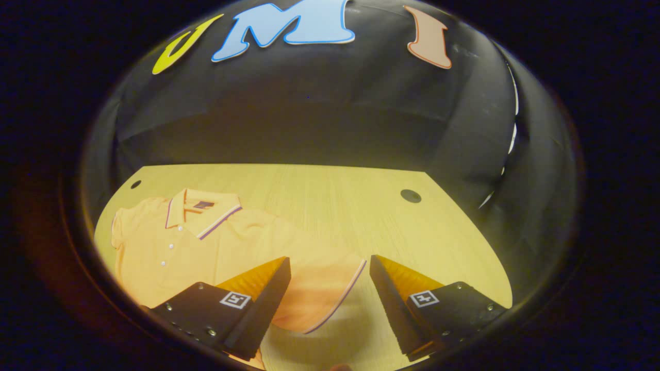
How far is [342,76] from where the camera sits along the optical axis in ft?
0.901

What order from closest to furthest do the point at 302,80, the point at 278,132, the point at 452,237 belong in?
the point at 452,237 → the point at 302,80 → the point at 278,132

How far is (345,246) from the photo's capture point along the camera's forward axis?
220 millimetres

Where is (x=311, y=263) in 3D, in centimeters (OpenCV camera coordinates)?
(-2.4, 10.6, 19.2)

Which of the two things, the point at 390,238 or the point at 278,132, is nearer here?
the point at 390,238

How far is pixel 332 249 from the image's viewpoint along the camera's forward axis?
0.215 metres

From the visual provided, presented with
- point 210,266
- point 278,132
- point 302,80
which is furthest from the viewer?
point 278,132

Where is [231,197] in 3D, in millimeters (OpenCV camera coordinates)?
(-193, 17, 280)

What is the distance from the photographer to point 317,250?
211 mm

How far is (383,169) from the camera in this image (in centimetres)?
44.0

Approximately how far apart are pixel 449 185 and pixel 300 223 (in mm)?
487

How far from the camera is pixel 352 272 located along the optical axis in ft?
0.607

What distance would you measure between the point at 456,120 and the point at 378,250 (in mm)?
459

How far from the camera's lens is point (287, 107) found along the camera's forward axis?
318mm

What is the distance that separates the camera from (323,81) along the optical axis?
28.3 centimetres

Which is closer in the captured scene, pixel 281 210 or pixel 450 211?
pixel 281 210

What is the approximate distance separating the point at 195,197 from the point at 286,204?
21.0cm

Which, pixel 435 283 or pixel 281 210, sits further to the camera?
pixel 281 210

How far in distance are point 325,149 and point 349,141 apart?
0.208 ft

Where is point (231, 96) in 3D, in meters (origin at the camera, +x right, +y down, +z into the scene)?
(-0.232, -0.249, 0.274)

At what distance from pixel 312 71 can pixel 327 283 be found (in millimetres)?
423

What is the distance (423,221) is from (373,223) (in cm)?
10.4

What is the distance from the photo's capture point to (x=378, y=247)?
0.222 meters
